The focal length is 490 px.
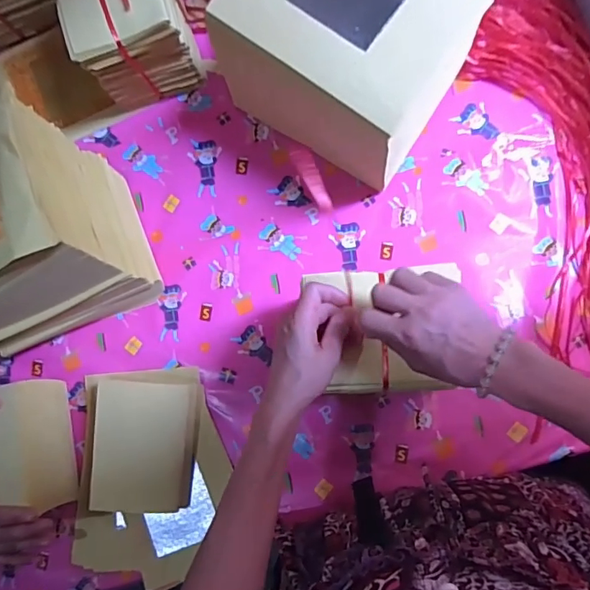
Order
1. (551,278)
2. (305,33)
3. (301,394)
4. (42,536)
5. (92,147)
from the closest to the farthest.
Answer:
(301,394), (305,33), (42,536), (551,278), (92,147)

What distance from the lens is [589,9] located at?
61.5 cm

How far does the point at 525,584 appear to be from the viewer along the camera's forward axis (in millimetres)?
274

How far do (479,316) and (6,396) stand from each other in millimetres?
516

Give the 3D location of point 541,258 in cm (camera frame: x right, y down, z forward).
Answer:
(30.7, -4.2, 60.8)

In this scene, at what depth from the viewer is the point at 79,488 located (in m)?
0.628

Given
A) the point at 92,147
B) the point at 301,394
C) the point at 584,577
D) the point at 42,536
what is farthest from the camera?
the point at 92,147

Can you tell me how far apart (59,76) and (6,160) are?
315mm

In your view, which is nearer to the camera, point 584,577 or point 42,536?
point 584,577

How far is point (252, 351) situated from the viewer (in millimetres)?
638

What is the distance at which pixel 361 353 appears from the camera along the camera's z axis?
1.636ft

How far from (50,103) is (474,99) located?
1.857 feet

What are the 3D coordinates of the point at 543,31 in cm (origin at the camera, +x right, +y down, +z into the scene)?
(30.2, -31.5, 61.8)

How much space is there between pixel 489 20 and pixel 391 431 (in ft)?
1.714

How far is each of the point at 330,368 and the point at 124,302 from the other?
30.5cm

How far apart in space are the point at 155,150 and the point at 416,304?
454 millimetres

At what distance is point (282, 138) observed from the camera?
674mm

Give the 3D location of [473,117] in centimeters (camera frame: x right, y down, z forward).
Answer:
(22.8, -22.2, 64.1)

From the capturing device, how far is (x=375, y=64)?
19.00 inches

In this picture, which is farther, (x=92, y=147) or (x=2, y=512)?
(x=92, y=147)

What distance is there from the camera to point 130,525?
62.5 cm

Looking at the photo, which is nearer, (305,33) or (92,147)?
(305,33)

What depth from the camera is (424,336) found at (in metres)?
0.395
